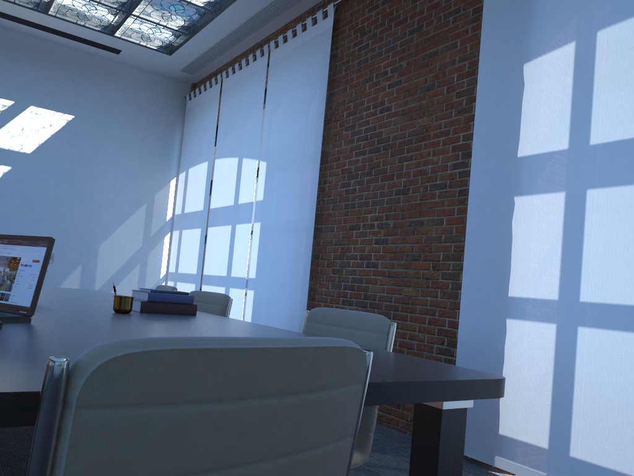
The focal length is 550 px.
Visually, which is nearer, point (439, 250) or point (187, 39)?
point (439, 250)

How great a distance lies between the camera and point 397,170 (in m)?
4.43

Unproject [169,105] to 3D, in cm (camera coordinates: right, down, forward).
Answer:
(-223, -235, 834)

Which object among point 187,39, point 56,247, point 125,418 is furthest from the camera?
point 56,247

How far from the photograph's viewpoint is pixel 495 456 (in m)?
3.33

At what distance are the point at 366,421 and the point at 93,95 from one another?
7.13 m

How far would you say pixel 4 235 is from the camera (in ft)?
6.34

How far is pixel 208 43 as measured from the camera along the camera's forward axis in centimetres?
699

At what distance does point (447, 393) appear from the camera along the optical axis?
4.31 feet

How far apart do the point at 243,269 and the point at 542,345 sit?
3803mm

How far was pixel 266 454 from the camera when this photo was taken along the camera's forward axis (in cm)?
77

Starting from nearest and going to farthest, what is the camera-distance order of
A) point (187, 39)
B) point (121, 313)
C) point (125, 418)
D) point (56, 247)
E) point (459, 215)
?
1. point (125, 418)
2. point (121, 313)
3. point (459, 215)
4. point (187, 39)
5. point (56, 247)

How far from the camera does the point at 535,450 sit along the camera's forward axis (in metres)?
3.12

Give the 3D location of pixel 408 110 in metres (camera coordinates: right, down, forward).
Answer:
(0.74, -1.20, 4.40)

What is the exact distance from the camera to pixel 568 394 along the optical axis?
9.84 feet

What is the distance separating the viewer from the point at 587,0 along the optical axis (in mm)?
3154

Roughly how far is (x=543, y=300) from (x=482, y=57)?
1.72m

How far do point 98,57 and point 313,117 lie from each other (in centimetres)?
410

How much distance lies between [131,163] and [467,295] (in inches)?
235

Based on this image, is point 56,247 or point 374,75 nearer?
point 374,75

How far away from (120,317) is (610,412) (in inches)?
96.1

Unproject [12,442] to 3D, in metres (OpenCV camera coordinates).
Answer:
(-1.70, 1.02, 3.06)

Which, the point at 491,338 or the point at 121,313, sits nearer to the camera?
the point at 121,313
